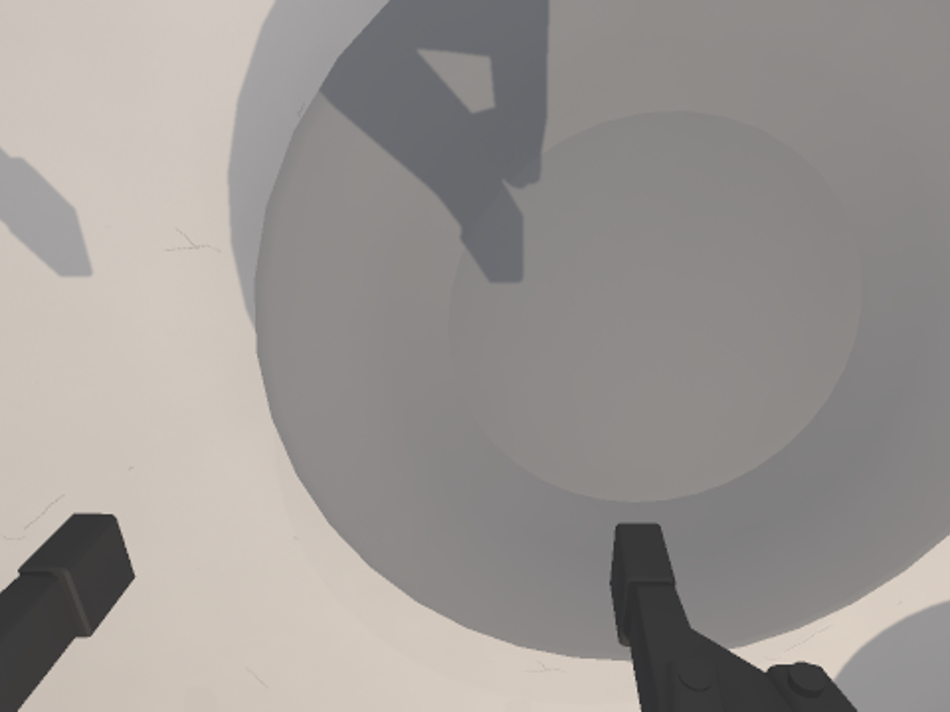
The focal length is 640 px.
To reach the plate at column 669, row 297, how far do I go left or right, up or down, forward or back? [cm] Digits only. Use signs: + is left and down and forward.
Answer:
-6.5, -2.9, +5.9
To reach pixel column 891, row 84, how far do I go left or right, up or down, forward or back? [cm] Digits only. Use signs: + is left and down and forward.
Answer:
-10.5, -7.8, +5.3
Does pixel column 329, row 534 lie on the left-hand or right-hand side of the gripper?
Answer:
left
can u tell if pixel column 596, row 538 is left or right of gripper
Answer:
right
